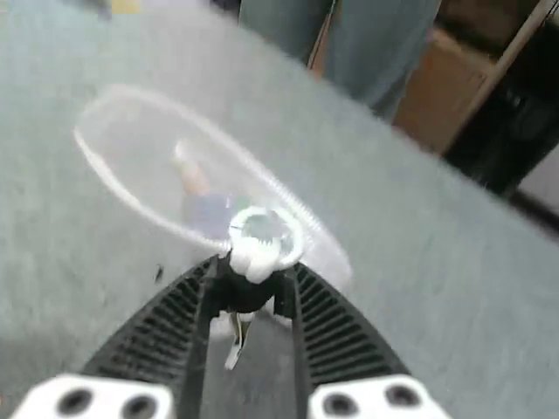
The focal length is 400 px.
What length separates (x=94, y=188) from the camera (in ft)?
1.141

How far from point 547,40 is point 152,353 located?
1435mm

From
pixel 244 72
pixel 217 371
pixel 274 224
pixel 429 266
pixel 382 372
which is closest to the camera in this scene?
pixel 382 372

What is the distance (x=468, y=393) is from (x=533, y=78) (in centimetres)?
128.3

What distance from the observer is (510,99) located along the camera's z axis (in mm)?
1328

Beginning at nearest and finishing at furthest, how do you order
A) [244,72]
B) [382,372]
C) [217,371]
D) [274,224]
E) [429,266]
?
[382,372] → [274,224] → [217,371] → [429,266] → [244,72]

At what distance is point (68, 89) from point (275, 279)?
15.35 inches

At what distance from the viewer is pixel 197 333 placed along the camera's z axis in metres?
0.099

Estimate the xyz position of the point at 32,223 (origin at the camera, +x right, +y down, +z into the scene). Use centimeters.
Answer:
(-19.1, 1.4, 31.5)

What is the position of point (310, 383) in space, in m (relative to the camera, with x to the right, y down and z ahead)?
(0.008, 0.038, 0.084)

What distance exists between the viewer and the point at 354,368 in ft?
0.286

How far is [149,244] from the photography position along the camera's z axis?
1.068 feet

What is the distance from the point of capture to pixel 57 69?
435mm

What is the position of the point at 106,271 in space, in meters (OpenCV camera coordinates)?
(-0.129, 0.050, 0.305)

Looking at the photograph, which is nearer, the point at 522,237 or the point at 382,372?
the point at 382,372

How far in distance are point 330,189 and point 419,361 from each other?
0.581ft

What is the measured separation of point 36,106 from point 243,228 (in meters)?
0.361

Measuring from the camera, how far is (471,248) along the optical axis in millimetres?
392

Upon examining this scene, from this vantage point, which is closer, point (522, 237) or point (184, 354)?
point (184, 354)

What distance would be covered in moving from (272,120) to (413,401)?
1.331ft

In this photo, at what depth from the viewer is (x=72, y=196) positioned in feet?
1.108

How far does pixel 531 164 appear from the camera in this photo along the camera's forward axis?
144.0 centimetres

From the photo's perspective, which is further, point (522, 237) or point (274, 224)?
point (522, 237)
